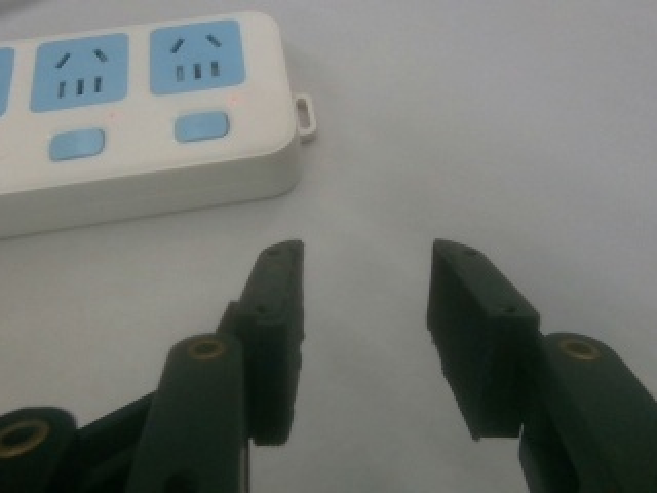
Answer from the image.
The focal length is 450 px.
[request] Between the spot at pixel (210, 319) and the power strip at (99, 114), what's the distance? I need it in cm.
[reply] Around 8.1 cm.
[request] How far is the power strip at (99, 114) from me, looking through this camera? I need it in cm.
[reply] It's about 15.4 cm away.
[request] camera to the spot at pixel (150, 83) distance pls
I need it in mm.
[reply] Its depth is about 160 mm.
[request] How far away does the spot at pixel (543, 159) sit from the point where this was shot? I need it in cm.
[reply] Close to 18.3 cm.
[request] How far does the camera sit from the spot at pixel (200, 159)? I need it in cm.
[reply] Looks like 14.8 cm.
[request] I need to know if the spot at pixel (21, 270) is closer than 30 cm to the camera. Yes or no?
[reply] yes
